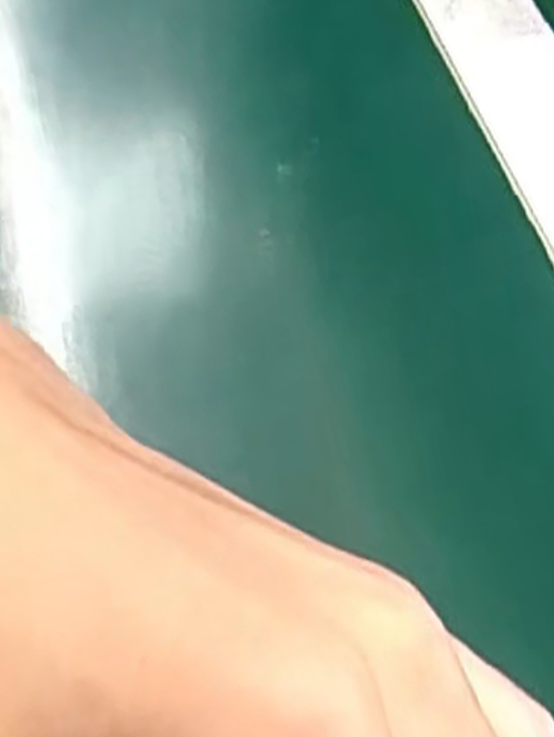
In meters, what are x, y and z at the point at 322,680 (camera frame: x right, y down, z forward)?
(0.006, 0.041, 0.148)

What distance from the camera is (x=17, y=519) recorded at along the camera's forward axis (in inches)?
7.16

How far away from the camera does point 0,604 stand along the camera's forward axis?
0.17 metres

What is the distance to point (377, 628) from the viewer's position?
0.17 m

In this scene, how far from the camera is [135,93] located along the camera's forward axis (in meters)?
0.84

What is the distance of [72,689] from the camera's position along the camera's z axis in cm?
16.0

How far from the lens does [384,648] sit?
0.536ft

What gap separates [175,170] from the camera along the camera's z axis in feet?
3.05

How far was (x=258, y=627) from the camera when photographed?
156 millimetres

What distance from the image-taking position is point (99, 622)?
0.537ft
